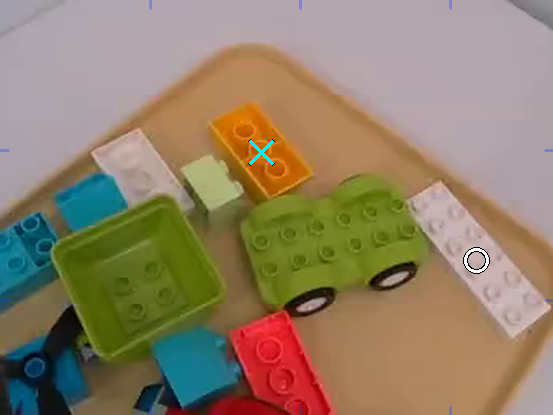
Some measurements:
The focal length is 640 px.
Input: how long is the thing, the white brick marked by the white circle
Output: About 9.6 centimeters
